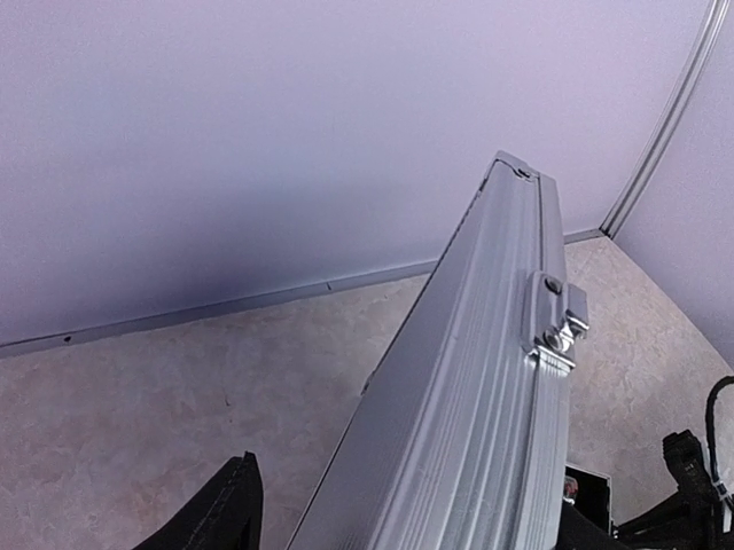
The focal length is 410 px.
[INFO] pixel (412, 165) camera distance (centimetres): 39.7
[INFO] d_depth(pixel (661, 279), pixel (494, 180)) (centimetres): 52.6
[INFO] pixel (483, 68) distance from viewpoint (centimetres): 34.6
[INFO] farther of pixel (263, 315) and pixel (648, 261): pixel (648, 261)
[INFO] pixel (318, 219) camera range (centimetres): 38.9
